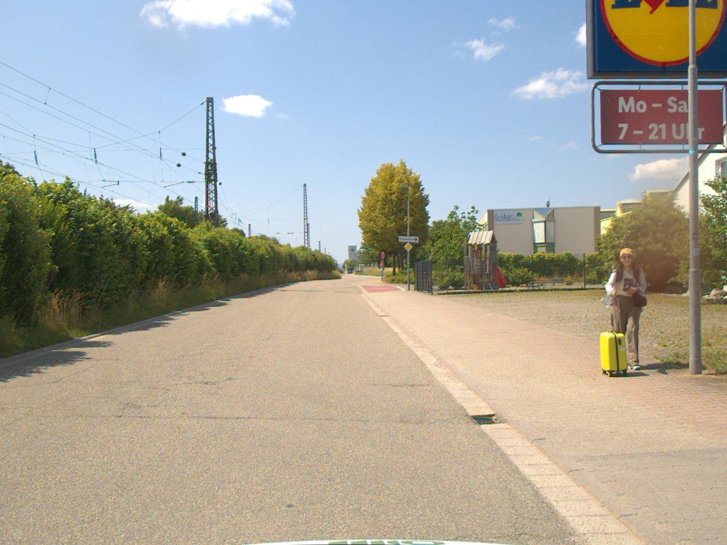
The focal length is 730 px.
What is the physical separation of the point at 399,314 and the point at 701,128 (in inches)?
551

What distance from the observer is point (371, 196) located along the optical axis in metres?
74.7

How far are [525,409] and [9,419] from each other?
525 cm

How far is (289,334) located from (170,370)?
5969 millimetres

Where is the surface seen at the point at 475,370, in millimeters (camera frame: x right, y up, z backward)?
(1641, -1367, -10806)

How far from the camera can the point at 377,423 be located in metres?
7.23

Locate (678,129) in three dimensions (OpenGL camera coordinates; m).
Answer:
(4.28, 1.85, -10.05)

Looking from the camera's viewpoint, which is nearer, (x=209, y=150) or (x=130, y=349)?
(x=130, y=349)

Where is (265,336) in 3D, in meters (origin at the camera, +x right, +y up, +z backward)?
(-2.15, -1.33, -15.94)

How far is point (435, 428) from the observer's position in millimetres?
7079

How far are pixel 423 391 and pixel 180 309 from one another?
1719 centimetres

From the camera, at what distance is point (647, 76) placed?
931 cm

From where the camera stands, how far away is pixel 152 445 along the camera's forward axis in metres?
6.18

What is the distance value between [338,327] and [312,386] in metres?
9.20

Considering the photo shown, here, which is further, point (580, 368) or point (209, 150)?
point (209, 150)

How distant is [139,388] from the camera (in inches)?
356

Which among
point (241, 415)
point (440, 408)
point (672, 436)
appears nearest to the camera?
point (672, 436)

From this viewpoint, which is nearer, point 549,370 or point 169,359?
point 549,370

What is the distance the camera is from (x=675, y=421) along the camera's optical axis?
6914 millimetres

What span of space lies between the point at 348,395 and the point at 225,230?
3505cm

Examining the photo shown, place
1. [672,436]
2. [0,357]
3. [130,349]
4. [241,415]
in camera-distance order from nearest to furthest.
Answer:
[672,436], [241,415], [0,357], [130,349]

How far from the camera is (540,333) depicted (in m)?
15.2

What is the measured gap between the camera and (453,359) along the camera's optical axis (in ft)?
39.6
